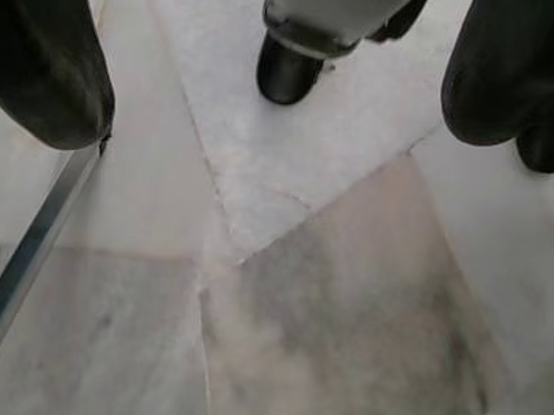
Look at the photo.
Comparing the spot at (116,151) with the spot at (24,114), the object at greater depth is the spot at (116,151).
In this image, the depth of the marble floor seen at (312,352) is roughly sixty-three centimetres.
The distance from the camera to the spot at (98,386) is sixty-three centimetres.
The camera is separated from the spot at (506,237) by sixty-three centimetres.
